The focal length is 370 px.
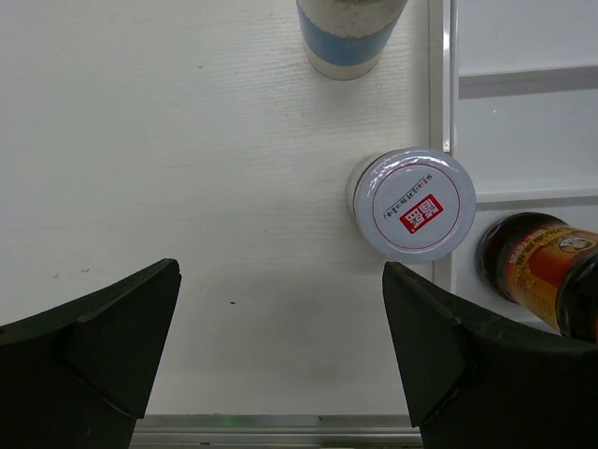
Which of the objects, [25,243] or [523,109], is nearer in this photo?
[523,109]

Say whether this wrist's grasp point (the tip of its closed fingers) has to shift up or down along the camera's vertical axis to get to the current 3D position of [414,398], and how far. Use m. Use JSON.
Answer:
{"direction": "down", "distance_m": 0.035}

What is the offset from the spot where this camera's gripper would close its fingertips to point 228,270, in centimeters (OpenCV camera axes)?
(-4.7, 1.8, 15.3)

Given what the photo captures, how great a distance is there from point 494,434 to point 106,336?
0.302 ft

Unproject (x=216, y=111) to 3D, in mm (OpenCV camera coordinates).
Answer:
(-58, -89, 281)

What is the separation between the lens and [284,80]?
273 mm

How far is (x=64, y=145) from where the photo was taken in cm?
29.7

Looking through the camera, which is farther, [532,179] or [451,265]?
[532,179]

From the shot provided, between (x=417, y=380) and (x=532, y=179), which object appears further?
(x=532, y=179)

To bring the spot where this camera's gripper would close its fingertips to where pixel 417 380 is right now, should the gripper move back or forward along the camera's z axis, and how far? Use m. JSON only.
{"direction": "back", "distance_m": 0.041}

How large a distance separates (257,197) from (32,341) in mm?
226

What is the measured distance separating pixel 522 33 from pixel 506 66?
0.076 feet

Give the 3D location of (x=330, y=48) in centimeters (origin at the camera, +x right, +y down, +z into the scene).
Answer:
(2.1, -9.9, 20.2)

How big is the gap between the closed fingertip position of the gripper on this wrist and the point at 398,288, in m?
0.048

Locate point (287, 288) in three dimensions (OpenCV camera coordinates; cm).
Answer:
(-0.4, 4.9, 30.0)

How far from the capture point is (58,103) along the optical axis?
29.2cm

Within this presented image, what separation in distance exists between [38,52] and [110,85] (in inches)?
2.50

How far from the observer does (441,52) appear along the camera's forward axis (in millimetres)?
228

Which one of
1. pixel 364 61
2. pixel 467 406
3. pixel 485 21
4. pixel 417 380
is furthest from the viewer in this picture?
pixel 485 21

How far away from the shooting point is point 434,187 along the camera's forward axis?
0.185m

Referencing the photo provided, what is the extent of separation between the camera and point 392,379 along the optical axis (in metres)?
0.306

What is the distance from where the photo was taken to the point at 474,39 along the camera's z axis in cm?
25.1

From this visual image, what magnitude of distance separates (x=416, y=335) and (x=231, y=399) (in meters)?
0.262

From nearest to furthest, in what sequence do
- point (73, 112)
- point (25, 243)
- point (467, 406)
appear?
point (467, 406)
point (73, 112)
point (25, 243)

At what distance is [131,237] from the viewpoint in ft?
1.001

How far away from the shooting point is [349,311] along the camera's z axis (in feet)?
0.981

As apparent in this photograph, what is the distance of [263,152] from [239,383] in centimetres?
19.8
